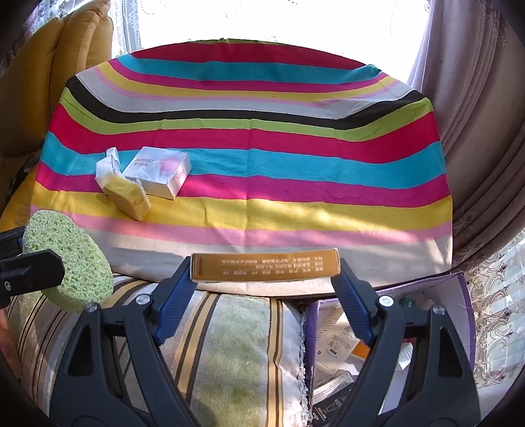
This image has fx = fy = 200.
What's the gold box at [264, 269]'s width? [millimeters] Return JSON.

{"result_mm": 15}

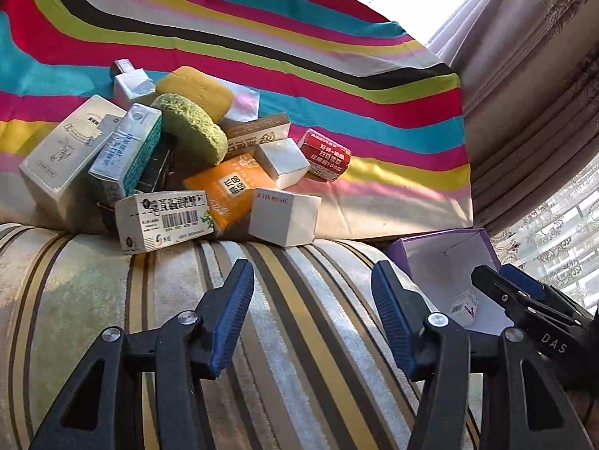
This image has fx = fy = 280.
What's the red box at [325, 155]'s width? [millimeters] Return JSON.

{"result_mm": 61}

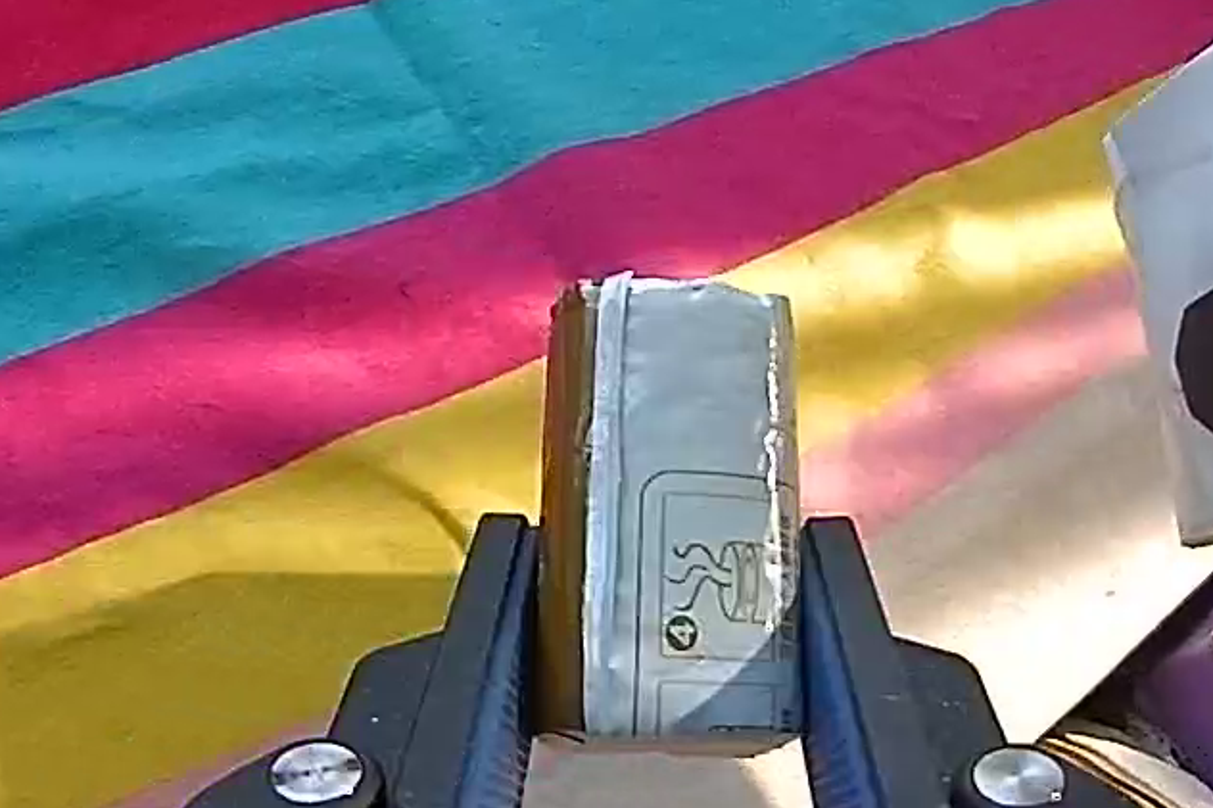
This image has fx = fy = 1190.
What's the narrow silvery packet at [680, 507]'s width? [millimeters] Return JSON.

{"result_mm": 24}

